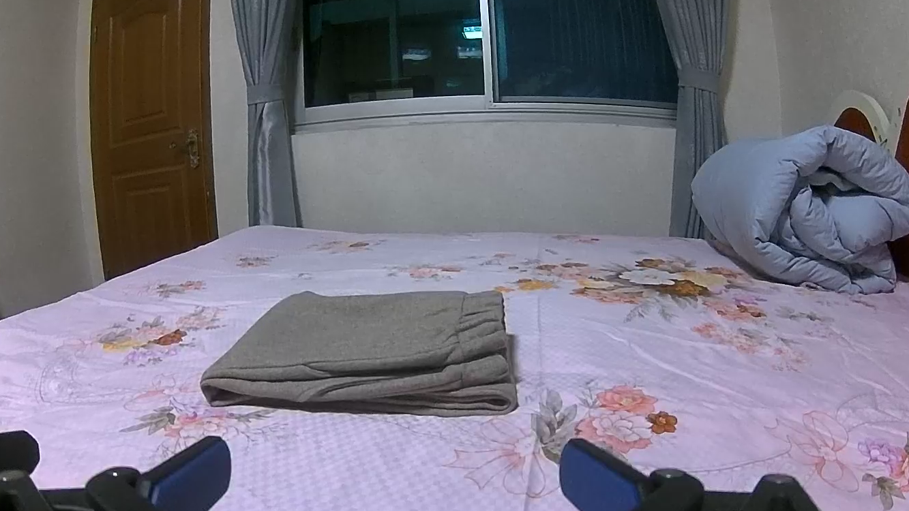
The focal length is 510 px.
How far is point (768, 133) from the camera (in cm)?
150.9
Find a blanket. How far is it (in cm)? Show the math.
Position in the image: (381, 353)
Opposite edges: (223, 355), (508, 353)
Size in the image = √((508 − 223)² + (355 − 353)²) = 285 px
Real size ≈ 29.0 cm
Depth = focal length × real size / size in the image = 510 × 29.0 / 285 = 51.9 cm
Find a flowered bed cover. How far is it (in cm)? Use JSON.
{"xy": [650, 349], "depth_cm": 55.8}
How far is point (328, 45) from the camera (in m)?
1.916
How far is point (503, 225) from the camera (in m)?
1.902
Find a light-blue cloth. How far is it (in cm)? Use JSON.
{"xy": [813, 205], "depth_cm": 75.1}
